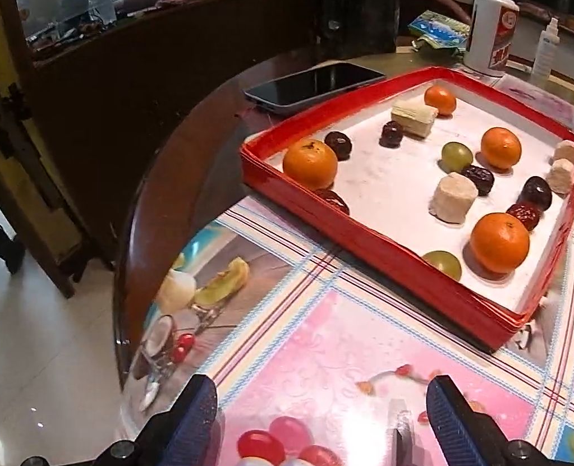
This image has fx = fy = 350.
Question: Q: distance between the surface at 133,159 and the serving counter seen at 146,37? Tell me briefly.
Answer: distance from the surface at 133,159 to the serving counter seen at 146,37 is roughly 44.5 cm

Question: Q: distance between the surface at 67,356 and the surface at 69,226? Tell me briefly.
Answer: distance from the surface at 67,356 to the surface at 69,226 is roughly 47.7 cm

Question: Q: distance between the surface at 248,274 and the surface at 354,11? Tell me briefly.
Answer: distance from the surface at 248,274 to the surface at 354,11 is roughly 55.3 cm

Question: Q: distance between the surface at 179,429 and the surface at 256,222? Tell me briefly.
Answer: distance from the surface at 179,429 to the surface at 256,222 is roughly 15.1 cm

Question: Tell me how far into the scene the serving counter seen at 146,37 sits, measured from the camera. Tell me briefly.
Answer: Looking through the camera, the serving counter seen at 146,37 is about 96.3 cm away.

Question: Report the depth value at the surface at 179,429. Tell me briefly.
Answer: Measured from the camera, the surface at 179,429 is 7.8 cm away.

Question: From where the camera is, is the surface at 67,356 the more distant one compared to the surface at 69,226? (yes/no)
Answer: no

